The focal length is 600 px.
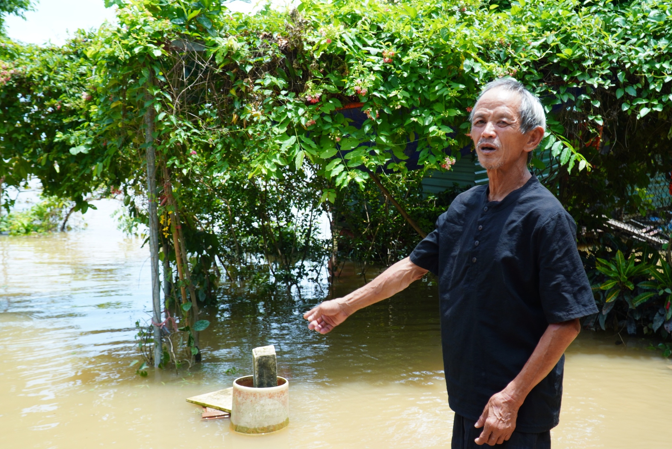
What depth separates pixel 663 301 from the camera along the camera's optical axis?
266 inches

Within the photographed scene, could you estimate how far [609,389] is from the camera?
17.8ft

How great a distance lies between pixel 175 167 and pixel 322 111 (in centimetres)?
151

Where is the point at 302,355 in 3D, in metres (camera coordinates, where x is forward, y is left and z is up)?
(6.79, 0.38, -1.49)

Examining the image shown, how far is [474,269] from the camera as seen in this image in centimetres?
202

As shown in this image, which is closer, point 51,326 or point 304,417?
point 304,417

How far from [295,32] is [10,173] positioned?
5.10 meters

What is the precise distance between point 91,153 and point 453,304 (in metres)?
6.29

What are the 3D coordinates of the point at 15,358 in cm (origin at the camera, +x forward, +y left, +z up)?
(678, 356, -149)

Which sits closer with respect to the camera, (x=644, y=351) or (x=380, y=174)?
(x=644, y=351)

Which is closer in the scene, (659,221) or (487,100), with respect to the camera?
(487,100)

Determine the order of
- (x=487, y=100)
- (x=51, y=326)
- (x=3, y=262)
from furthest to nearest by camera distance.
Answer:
(x=3, y=262)
(x=51, y=326)
(x=487, y=100)

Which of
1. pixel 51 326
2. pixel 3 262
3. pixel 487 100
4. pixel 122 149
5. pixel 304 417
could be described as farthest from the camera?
pixel 3 262

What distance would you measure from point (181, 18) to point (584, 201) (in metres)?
5.85

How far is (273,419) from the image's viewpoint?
4647mm

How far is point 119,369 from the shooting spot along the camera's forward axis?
6.28 metres

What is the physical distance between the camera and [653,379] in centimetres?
567

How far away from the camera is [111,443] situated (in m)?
4.53

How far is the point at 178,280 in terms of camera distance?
20.5ft

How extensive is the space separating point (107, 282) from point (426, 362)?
7.38 meters

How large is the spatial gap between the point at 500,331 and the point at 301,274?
791 cm

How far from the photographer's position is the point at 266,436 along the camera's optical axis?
4.60 meters

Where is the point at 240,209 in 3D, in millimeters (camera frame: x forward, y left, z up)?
(9260, 1460, 235)
